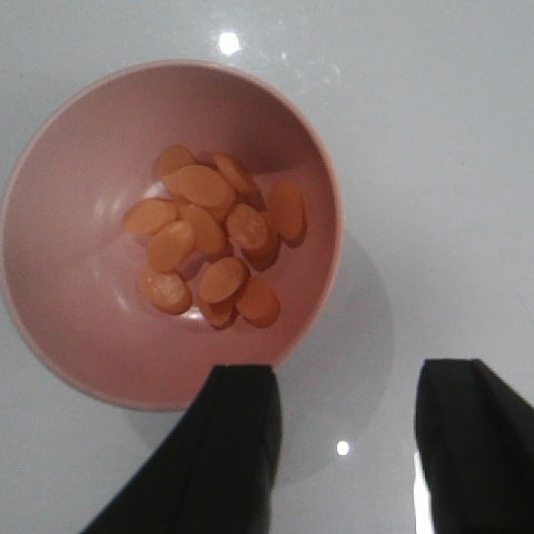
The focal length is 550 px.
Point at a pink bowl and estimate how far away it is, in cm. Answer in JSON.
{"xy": [69, 266], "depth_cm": 25.2}
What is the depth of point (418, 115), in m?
0.28
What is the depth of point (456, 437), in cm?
8.6
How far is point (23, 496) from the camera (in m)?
0.26
